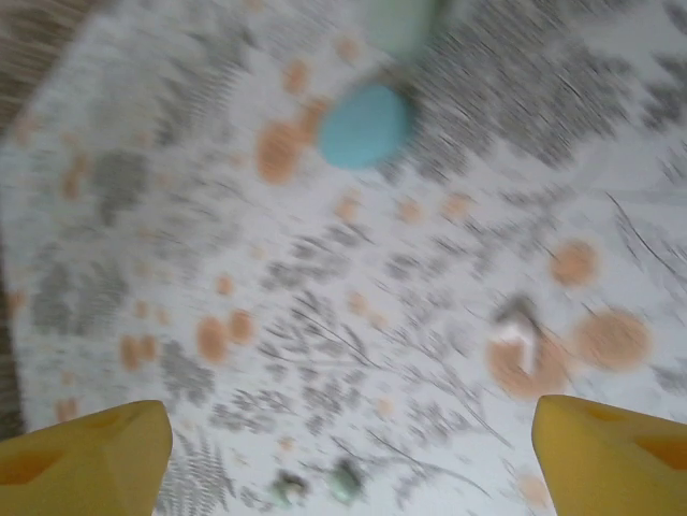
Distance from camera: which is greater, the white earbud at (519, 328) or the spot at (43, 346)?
The spot at (43, 346) is the more distant one.
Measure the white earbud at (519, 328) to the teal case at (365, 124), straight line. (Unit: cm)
Straight line: 13.9 cm.
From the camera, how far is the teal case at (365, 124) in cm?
Maybe 23.9 cm.
